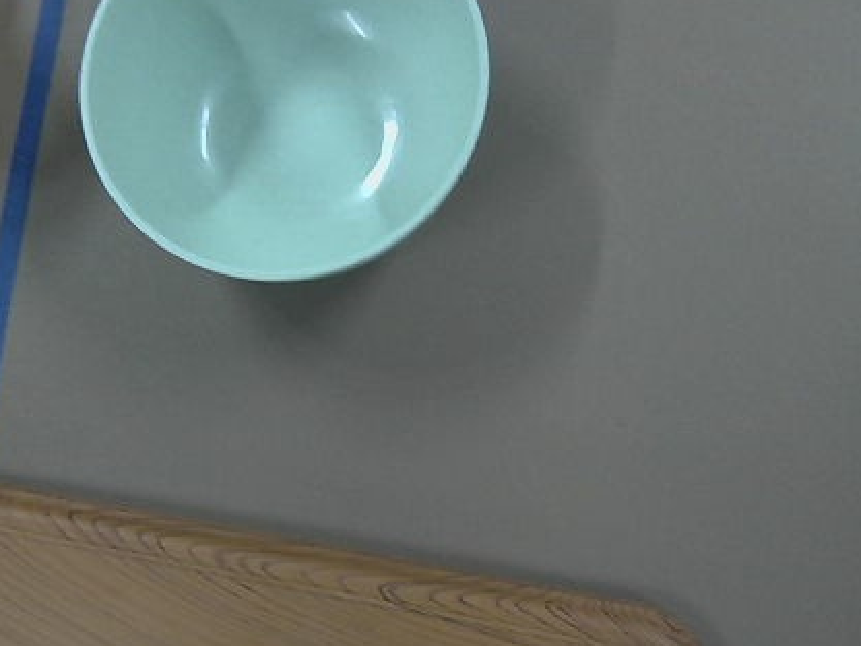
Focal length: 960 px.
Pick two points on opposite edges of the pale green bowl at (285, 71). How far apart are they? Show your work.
Physical span ~ 13.5 cm
Opposite edges: (81, 81), (488, 81)
Span in the image = 488 - 81 = 407 px
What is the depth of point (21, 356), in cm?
36.6
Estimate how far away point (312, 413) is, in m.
0.351
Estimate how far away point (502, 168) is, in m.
0.360
